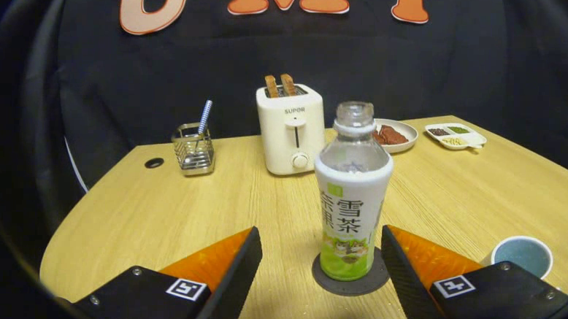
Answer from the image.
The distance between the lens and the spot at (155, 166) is 54.3 cm.
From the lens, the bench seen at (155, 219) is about 36.6 cm away.
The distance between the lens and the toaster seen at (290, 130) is 42.9 cm.
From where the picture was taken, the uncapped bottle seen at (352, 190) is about 15.6 cm away.
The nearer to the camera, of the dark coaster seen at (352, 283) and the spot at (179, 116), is the dark coaster seen at (352, 283).
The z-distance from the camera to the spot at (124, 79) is 60.1 cm.
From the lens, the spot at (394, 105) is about 72.1 cm away.
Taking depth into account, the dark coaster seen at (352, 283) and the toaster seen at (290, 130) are 30.6 cm apart.
